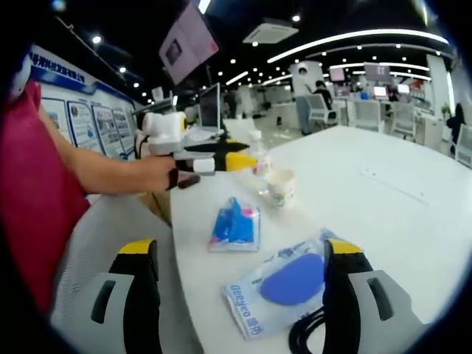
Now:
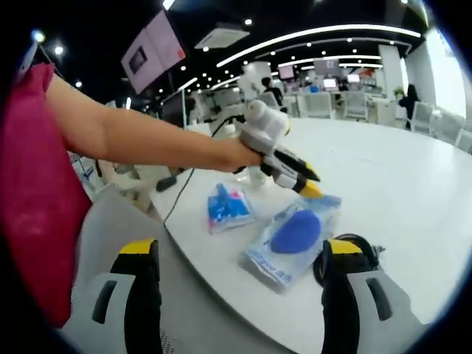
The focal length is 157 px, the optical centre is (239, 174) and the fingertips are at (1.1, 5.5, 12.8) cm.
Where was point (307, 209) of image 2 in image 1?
[320, 253]
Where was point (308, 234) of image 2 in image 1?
[306, 287]
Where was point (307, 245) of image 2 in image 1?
[298, 300]
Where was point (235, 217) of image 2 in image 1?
[235, 243]
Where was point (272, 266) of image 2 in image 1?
[249, 311]
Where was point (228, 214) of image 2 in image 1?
[228, 238]
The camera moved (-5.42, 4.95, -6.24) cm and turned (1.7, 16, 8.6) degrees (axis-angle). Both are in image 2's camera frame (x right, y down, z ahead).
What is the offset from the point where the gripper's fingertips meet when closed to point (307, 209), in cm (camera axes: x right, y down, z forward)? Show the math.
Same point in image 1: (320, 253)
Lens distortion: too large to triangulate
Depth by eye: about 30.9 cm
Right of the camera: about 14.8 cm
Down from the camera: about 7.5 cm
From the fingertips = (right, down, depth) - fingertips = (14.8, 7.5, 30.9) - (1.1, 5.5, 12.8) = (13.7, 2.0, 18.1) cm
Would closing now pinch that exact spot? no
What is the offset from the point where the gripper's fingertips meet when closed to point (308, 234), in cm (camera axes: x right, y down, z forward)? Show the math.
Same point in image 1: (306, 287)
Lens distortion: too large to triangulate
Depth by eye: about 24.7 cm
Right of the camera: about 12.5 cm
Down from the camera: about 10.9 cm
From the fingertips = (right, down, depth) - fingertips = (12.5, 10.9, 24.7) - (1.1, 5.5, 12.8) = (11.4, 5.4, 11.9) cm
Would closing now pinch that exact spot? no
